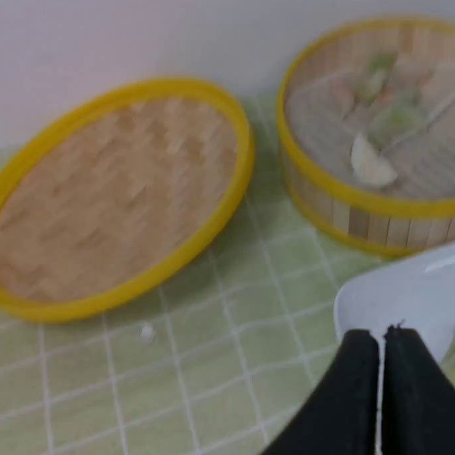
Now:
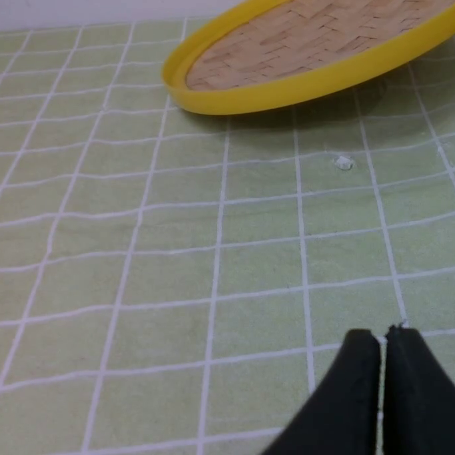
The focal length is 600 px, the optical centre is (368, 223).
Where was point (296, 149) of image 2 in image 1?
[104, 326]
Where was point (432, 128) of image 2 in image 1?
[219, 280]
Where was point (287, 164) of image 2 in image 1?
[98, 345]
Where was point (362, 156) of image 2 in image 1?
[162, 323]
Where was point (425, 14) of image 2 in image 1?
[196, 181]
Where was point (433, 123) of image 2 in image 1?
[220, 274]
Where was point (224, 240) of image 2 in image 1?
[55, 443]
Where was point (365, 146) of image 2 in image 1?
[164, 310]
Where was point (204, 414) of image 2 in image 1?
out of view
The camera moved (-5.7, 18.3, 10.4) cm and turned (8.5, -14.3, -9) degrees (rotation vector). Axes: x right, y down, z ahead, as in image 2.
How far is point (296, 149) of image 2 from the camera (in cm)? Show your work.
Same point in image 1: (104, 326)
Lens distortion: small
Without the rotation = (104, 326) rotated by (-8.5, 14.3, 9) degrees = (244, 379)
Shift in y = 379 - 149 = 230 px
Pixels from centre = 379 - 223 = 156 px
Depth = (focal length × move down - pixels from centre × move ahead) / shift = (600 × 18.3 - 156 × 10.4) / 230 = (10980 - 1622.4) / 230 = 9357.6 / 230 = 40.7 cm
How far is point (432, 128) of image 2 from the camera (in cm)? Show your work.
Same point in image 1: (219, 280)
Lens distortion: small
Without the rotation = (219, 280) rotated by (-8.5, 14.3, 9) degrees = (356, 356)
Shift in y = 356 - 128 = 228 px
Pixels from centre = 356 - 223 = 133 px
Depth = (focal length × move down - pixels from centre × move ahead) / shift = (600 × 18.3 - 133 × 10.4) / 228 = (10980 - 1383.2) / 228 = 9596.8 / 228 = 42.1 cm
